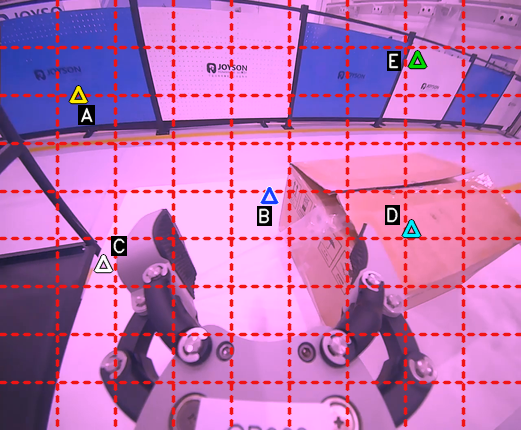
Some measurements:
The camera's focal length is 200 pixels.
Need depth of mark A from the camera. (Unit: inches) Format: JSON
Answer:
{"value_in": 61.5}
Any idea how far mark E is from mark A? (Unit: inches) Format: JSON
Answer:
{"value_in": 147.1}
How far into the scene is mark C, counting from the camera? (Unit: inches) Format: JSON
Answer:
{"value_in": 13.3}
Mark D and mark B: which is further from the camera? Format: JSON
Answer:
{"value": "mark B"}
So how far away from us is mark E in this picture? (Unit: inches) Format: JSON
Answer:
{"value_in": 89.3}
